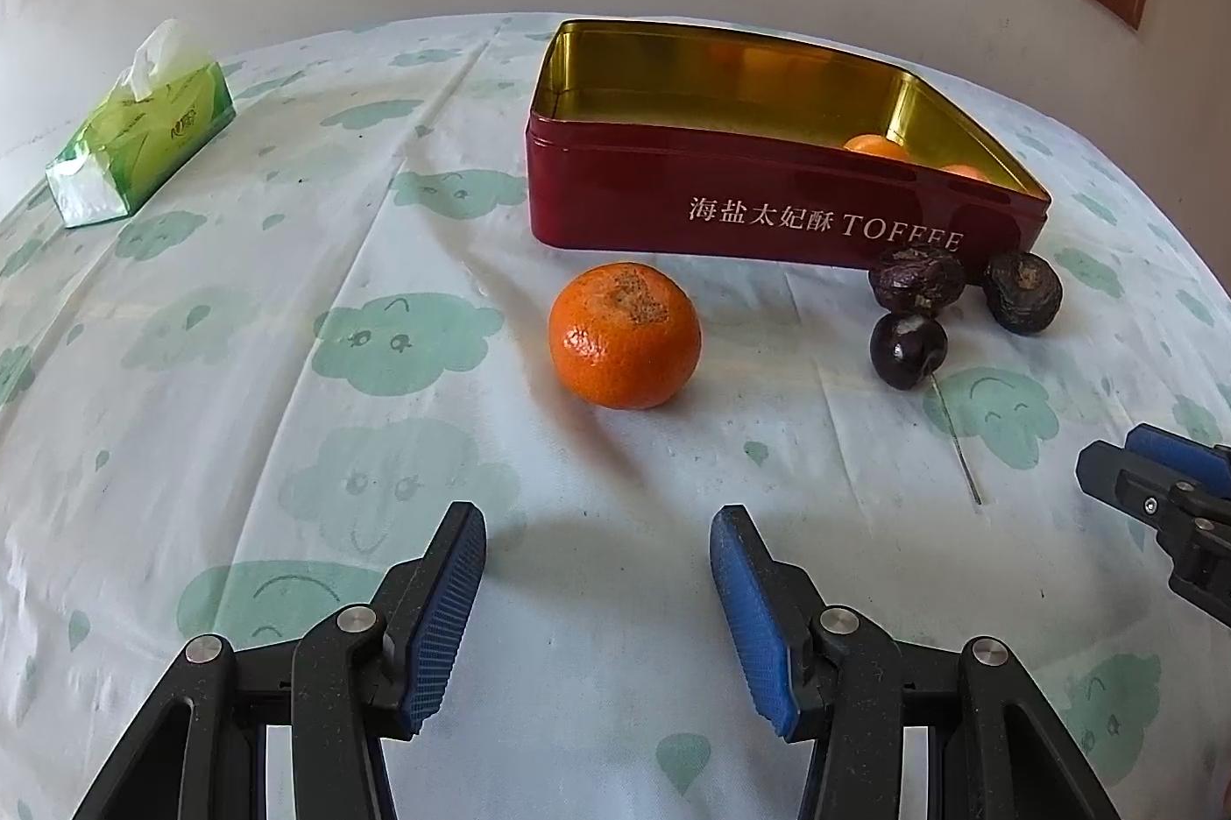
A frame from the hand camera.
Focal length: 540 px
If a bug swapped left and right in a detector, which object would it wrongly call the left one, the orange at x=624, y=329 or the wrinkled dark fruit at x=906, y=345?
A. the wrinkled dark fruit B. the orange
A
From the camera's angle, does the orange at x=624, y=329 head right if it's pushed away from the wrinkled dark fruit at x=906, y=345?
A. yes B. no
B
